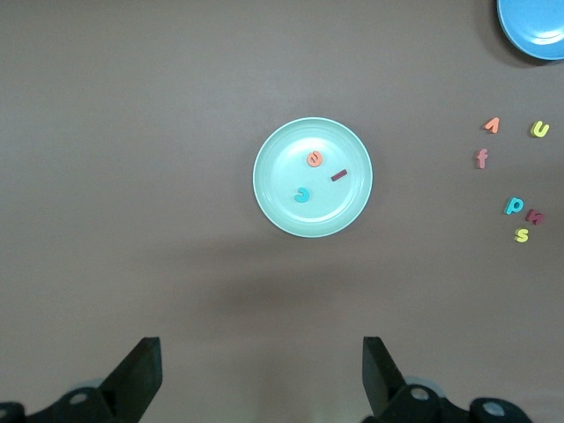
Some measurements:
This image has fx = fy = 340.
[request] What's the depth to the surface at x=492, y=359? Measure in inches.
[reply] 25.9in
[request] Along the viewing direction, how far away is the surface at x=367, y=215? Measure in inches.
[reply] 23.7in
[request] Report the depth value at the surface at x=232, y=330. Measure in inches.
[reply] 24.7in
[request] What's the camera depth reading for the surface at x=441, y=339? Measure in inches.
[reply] 25.4in
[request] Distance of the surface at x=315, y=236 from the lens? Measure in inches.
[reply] 22.9in
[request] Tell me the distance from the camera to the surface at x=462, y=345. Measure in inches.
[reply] 25.6in
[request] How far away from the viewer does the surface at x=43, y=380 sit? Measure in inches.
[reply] 24.8in
